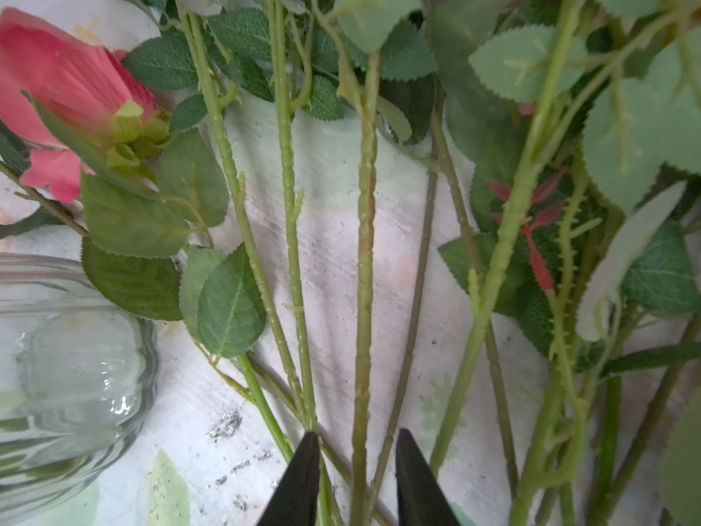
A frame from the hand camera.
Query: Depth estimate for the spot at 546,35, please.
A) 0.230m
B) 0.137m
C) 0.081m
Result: C) 0.081m
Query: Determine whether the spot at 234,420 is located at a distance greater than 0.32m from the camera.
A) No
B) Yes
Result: A) No
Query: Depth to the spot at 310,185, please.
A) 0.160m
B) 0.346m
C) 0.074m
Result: A) 0.160m
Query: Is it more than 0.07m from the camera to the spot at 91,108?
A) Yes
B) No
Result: A) Yes
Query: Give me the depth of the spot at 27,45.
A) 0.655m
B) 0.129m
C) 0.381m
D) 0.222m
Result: B) 0.129m
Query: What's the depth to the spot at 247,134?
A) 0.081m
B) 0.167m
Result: B) 0.167m
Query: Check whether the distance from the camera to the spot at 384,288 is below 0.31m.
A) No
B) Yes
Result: B) Yes
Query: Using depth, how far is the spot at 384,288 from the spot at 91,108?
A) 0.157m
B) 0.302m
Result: A) 0.157m
